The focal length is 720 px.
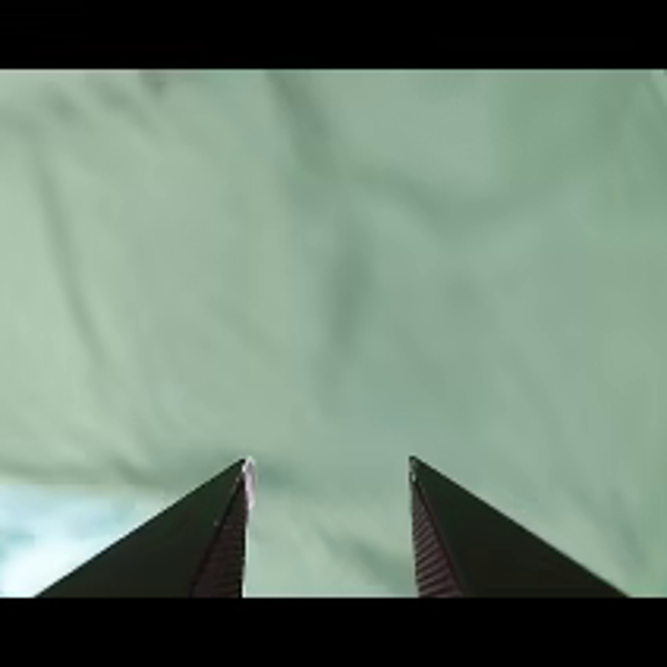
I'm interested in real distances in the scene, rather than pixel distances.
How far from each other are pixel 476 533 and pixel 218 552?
46 millimetres

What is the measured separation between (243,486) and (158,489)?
0.26 metres

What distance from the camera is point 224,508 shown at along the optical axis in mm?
134

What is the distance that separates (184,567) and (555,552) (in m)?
0.06

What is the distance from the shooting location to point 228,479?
15.1 centimetres

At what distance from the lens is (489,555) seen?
119mm

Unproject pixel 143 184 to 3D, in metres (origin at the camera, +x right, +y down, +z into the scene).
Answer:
(-0.085, -0.067, 0.323)

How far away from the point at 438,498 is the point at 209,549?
1.95 inches

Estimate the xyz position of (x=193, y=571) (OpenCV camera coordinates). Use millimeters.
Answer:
(-22, 37, 111)

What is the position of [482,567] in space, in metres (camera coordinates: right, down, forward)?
(0.025, 0.039, 0.119)

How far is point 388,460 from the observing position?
12.43 inches

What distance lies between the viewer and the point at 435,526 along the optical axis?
0.14 metres

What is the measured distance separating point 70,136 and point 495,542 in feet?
0.93

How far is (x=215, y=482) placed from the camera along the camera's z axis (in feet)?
0.49

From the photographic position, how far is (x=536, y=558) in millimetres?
117

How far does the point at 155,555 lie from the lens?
11.3cm

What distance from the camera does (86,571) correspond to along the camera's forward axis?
0.11 meters
